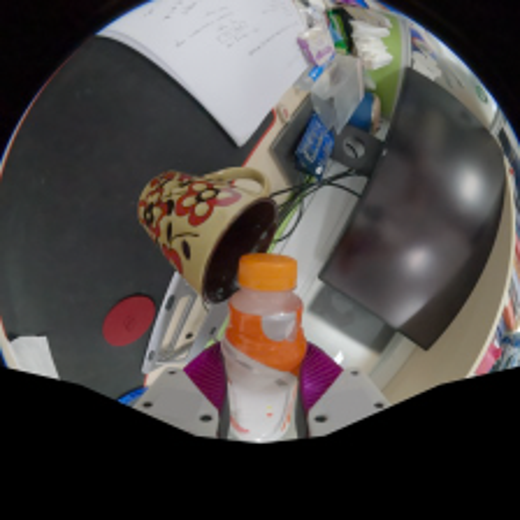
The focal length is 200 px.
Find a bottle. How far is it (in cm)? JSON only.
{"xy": [263, 344], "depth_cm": 9.8}
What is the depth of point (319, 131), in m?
0.307
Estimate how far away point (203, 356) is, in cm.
10.9
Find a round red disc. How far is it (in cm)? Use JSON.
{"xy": [133, 316], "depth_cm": 21.3}
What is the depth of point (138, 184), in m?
0.142
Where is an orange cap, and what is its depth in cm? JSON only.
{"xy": [261, 272], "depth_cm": 9.9}
